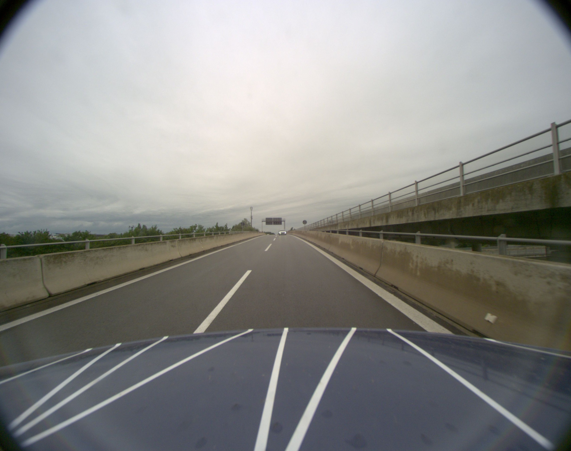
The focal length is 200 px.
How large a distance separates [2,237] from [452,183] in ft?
218

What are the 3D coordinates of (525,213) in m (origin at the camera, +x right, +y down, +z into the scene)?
(5.57, -0.34, 4.67)

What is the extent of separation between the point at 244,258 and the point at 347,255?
5.75 m

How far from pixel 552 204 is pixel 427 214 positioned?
3694 mm

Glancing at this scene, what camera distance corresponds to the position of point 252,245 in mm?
19172

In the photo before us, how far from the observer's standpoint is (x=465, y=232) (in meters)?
10.2

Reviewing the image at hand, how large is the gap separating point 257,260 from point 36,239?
55.0 metres

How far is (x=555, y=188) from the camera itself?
4.16 metres

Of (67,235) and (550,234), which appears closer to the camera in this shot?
(550,234)

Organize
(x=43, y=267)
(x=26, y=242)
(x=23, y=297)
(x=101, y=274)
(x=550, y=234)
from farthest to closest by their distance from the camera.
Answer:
(x=26, y=242), (x=550, y=234), (x=101, y=274), (x=43, y=267), (x=23, y=297)

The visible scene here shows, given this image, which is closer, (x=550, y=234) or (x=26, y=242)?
(x=550, y=234)

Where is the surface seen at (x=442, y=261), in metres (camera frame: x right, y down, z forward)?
(31.61, 6.96, 40.74)

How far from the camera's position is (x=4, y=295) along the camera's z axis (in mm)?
4118

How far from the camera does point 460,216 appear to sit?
6.43 meters

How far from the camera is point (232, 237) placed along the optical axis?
22049mm

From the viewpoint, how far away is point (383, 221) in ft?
37.7

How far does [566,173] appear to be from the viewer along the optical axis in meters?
5.04

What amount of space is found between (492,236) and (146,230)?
52.8 meters

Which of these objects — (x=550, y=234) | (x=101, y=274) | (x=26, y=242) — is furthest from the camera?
(x=26, y=242)

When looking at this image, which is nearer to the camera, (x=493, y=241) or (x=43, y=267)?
(x=43, y=267)

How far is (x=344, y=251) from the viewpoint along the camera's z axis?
8714mm

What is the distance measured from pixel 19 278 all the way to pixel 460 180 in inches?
476

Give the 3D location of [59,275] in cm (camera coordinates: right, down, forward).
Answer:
(-581, 123, 513)
